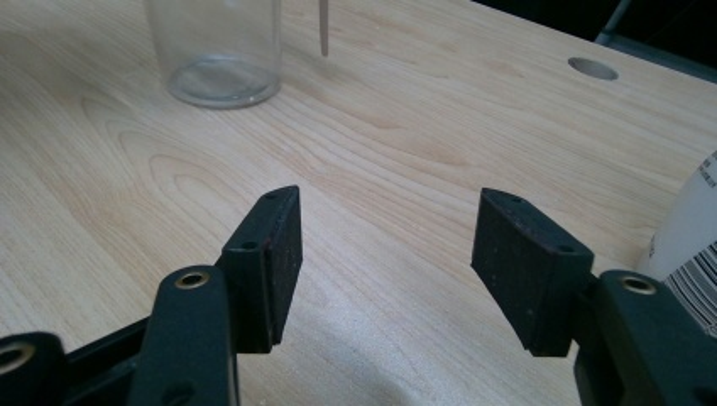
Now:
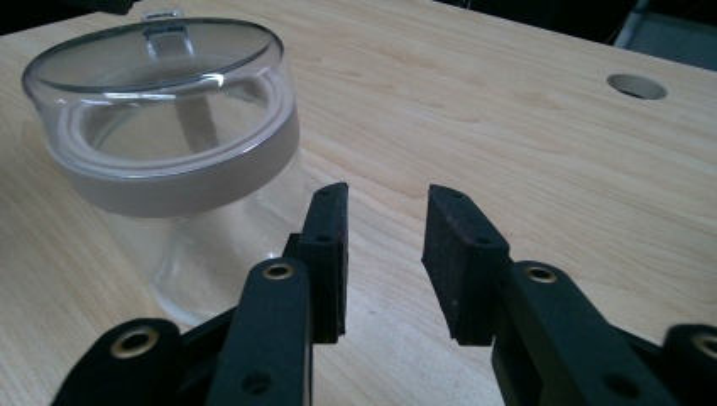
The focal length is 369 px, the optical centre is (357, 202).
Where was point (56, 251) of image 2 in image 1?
[22, 136]
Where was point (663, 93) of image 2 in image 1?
[615, 76]
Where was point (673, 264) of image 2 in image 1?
[606, 198]
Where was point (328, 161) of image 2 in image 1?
[303, 93]
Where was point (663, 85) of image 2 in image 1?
[616, 70]
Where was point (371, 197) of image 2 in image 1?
[342, 124]
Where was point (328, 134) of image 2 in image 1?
[306, 72]
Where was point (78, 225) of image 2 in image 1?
[47, 118]
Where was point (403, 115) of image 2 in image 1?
[378, 66]
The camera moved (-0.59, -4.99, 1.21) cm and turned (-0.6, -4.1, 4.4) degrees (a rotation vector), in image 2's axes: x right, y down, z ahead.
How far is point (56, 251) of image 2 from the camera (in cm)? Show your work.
Same point in image 1: (22, 136)
Lens distortion: small
Corrected for the turn = (22, 136) rotated by (0.6, 4.1, -4.4) degrees = (63, 159)
Shift in y = 159 - 251 = -92 px
Pixels from centre = 159 - 202 = -43 px
Depth = (focal length · move down - pixels from centre · move ahead) / shift = (369 · (-4.99) - (-43) · 1.21) / (-92) = (-1841.31 - (-52.03)) / (-92) = -1789.28 / (-92) = 19.4 cm
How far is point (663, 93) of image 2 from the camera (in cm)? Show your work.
Same point in image 1: (615, 76)
Lens distortion: small
Corrected for the turn = (615, 76) rotated by (0.6, 4.1, -4.4) degrees = (646, 43)
Shift in y = 43 - 93 = -50 px
Pixels from centre = 43 - 202 = -159 px
Depth = (focal length · move down - pixels from centre · move ahead) / shift = (369 · (-4.99) - (-159) · 1.21) / (-50) = (-1841.31 - (-192.39)) / (-50) = -1648.92 / (-50) = 33.0 cm
